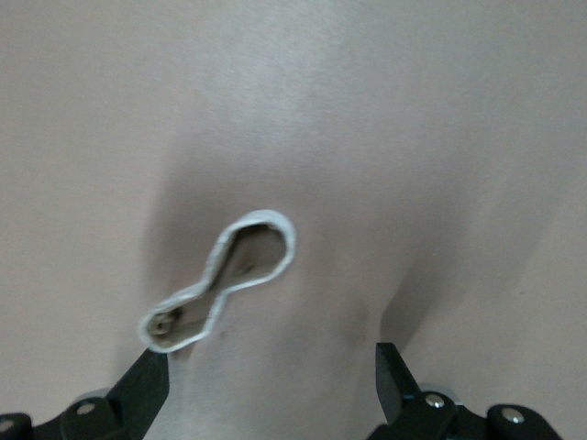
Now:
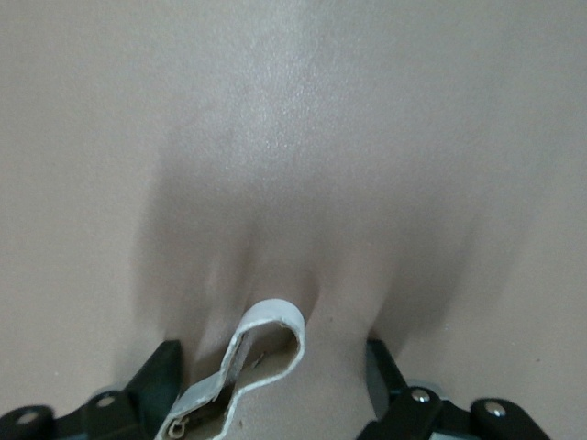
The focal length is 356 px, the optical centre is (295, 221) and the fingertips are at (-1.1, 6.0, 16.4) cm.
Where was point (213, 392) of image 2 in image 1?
[198, 290]
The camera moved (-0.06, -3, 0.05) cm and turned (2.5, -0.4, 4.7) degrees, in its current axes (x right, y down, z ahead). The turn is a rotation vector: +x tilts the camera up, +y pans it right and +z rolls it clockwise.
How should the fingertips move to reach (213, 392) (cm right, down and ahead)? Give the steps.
Match in image 1: (198, 290)
Lens distortion: small
Corrected for the turn = (198, 290) rotated by (-2.5, 0.4, -4.7) degrees = (206, 314)
Disparity in y = 314 - 392 = -78 px
Pixels from centre = 314 - 221 = 93 px
Depth = (focal length * move down - pixels from centre * move ahead) / disparity = (356 * (-3) - 93 * 0.05) / (-78) = (-1068 - 4.65) / (-78) = -1072.65 / (-78) = 13.8 cm
Right of the camera = (x - centre x) * depth / focal length = (213 - 295) * 13.8 / 356 = -3.2 cm
Down from the camera = (y - centre y) * depth / focal length = (392 - 221) * 13.8 / 356 = 6.6 cm
From the fingertips = (right, down, depth) - fingertips = (-3.2, 6.6, 13.8) - (-1.1, 6.0, 16.4) = (-2.1, 0.6, -2.6) cm
Would closing now pinch that exact spot? maybe
